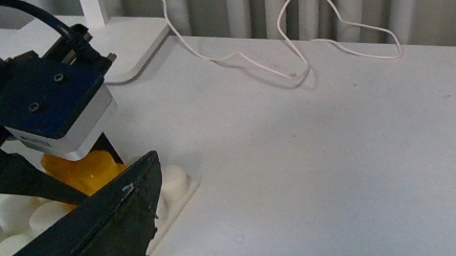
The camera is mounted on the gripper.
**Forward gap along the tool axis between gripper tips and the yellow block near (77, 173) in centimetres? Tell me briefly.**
12.7 centimetres ahead.

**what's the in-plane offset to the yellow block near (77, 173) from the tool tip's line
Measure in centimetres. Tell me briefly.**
Move 14.9 centimetres to the left and 12.9 centimetres down.

